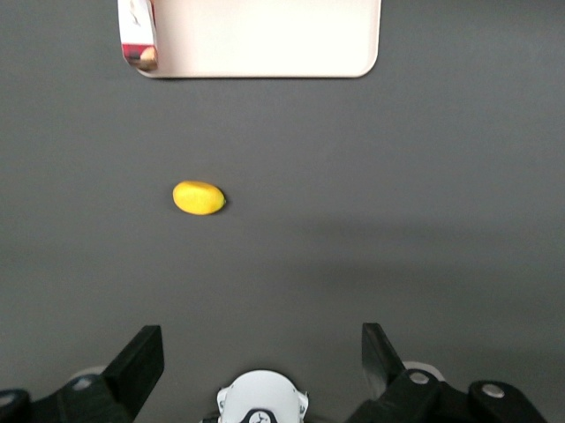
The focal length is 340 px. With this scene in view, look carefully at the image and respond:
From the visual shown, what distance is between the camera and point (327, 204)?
59.4 centimetres

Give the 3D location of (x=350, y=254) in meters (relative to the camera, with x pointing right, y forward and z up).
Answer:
(0.117, 0.618, -0.069)

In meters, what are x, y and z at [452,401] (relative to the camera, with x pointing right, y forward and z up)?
(0.049, 0.100, -0.055)

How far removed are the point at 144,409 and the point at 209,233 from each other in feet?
1.44

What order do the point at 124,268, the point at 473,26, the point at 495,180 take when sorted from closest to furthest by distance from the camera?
the point at 473,26
the point at 495,180
the point at 124,268

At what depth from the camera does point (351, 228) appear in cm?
60.4

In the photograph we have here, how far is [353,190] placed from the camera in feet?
1.92

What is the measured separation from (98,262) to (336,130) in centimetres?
49.3

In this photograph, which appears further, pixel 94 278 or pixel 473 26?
pixel 94 278

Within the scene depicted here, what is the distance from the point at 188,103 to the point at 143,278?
331mm

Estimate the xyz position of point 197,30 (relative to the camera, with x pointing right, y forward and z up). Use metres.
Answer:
(-0.134, 0.520, 0.284)

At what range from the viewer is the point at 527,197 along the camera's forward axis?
57.9 cm

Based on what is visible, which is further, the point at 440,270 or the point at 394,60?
the point at 440,270

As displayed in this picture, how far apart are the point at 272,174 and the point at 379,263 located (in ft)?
0.82

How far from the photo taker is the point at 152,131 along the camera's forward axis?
0.56 meters

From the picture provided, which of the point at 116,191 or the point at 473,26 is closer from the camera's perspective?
the point at 473,26

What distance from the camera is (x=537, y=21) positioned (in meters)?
0.50

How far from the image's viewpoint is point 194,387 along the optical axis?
2.337 feet

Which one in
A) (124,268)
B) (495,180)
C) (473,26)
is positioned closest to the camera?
(473,26)

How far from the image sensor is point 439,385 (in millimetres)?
101

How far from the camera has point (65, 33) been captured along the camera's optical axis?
524 mm

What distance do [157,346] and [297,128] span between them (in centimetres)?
46.6

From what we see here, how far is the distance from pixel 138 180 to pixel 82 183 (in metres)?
0.10
